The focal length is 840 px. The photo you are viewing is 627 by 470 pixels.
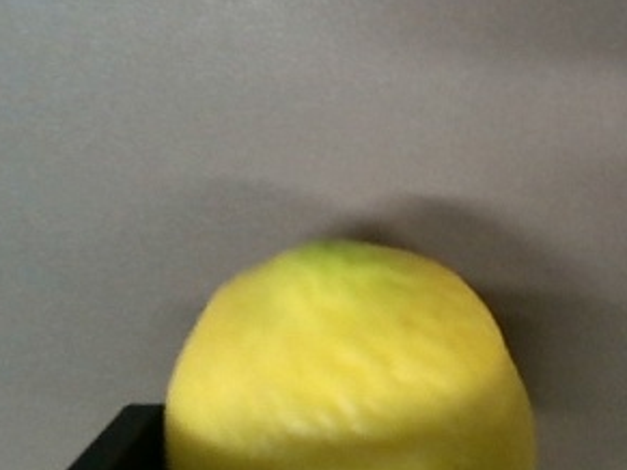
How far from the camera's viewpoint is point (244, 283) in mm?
145

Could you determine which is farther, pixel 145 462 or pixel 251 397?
pixel 145 462

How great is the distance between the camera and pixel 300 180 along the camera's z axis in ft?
0.557

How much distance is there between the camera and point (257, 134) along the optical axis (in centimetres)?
16.8

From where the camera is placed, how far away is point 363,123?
0.534 ft

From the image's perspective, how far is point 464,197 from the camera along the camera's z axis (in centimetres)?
16.3

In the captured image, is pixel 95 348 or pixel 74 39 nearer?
pixel 74 39

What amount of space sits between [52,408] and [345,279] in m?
0.095

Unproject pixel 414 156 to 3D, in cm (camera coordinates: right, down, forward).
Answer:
(2.0, -1.5, 16.2)

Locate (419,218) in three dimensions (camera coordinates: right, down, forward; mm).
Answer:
(21, -3, 167)

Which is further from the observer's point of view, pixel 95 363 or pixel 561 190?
pixel 95 363

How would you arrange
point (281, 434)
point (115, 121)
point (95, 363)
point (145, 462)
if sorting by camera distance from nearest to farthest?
1. point (281, 434)
2. point (145, 462)
3. point (115, 121)
4. point (95, 363)

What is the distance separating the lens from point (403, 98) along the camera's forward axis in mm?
159

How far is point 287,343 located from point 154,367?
6.8 cm

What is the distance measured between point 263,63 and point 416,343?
2.55 inches

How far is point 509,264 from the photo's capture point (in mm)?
166

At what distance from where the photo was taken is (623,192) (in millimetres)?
155

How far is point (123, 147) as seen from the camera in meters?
0.176

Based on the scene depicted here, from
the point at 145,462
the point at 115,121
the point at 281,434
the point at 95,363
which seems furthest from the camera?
the point at 95,363

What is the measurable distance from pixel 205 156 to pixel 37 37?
1.57 inches

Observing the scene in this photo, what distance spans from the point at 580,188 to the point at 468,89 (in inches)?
1.16

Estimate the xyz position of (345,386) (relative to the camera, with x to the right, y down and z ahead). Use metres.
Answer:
(0.005, 0.022, 0.128)

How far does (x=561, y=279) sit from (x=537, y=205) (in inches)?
0.64
